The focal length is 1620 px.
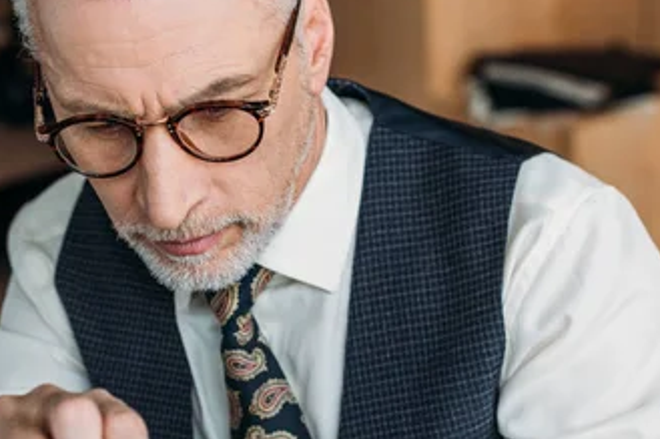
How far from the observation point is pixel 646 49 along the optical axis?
13.7 feet

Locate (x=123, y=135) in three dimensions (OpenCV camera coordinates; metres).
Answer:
(-0.17, -0.07, 1.35)

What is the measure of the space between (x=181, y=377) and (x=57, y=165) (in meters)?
3.20

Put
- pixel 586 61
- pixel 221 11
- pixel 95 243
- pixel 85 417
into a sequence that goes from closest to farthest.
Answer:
pixel 85 417 → pixel 221 11 → pixel 95 243 → pixel 586 61

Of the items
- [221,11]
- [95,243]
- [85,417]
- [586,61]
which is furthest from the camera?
[586,61]

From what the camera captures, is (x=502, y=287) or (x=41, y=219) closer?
(x=502, y=287)

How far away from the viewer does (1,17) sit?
4.85 m

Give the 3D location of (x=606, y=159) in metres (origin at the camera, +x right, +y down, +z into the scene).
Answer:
(0.66, -0.14, 3.90)

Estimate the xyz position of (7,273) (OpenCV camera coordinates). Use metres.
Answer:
(-0.91, 0.15, 4.56)

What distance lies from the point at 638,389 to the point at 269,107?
399 millimetres

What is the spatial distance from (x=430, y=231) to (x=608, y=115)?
246 cm

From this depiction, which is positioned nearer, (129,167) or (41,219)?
(129,167)

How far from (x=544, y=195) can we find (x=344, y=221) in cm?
20

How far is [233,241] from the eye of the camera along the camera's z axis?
1425 mm

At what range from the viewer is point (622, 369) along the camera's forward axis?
4.57 feet

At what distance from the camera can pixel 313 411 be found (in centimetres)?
155

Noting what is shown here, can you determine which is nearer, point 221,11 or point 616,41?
point 221,11

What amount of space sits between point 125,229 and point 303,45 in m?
0.23

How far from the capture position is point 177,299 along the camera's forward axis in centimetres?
161

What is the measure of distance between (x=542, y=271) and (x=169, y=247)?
33 cm

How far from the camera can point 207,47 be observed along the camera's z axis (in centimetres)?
131

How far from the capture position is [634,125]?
3.92m

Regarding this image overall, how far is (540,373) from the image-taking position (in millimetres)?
1412
